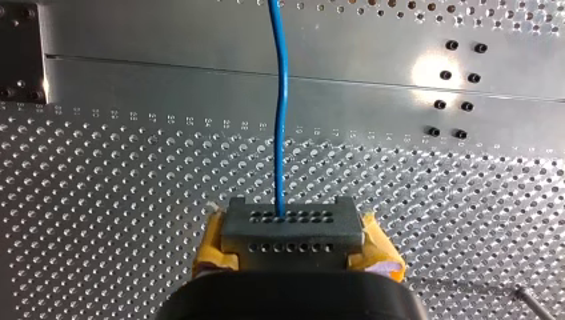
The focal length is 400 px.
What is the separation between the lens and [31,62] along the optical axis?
1.354ft

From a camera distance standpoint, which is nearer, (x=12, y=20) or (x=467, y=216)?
(x=12, y=20)

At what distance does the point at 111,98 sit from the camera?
1.404 ft

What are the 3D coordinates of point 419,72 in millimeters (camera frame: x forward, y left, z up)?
(421, -141, 103)

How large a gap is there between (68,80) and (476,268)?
1.686ft

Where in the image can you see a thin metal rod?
(537,308)

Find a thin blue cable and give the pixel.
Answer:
(280, 120)

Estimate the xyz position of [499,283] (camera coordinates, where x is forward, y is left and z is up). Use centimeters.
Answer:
(50.1, -26.7, -13.9)

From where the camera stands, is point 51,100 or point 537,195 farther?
point 537,195

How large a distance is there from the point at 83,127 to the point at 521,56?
0.470 m

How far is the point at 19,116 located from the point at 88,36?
11.9 cm

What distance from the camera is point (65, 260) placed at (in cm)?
48.7

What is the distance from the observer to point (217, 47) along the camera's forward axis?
1.354ft

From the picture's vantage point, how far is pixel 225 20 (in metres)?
0.405

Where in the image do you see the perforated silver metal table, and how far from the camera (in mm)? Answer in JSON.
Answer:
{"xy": [120, 186], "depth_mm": 458}

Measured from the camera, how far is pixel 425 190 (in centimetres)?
46.2

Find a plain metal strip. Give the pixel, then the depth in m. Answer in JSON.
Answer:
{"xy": [200, 86], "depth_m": 0.425}

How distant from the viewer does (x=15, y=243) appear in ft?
1.574

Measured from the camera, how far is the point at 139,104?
0.430 meters

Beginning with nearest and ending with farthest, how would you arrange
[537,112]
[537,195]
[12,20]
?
[12,20]
[537,112]
[537,195]

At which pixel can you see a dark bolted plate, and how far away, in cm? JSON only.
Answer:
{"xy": [20, 56], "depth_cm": 41.1}

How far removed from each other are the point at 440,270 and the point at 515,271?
0.303 ft
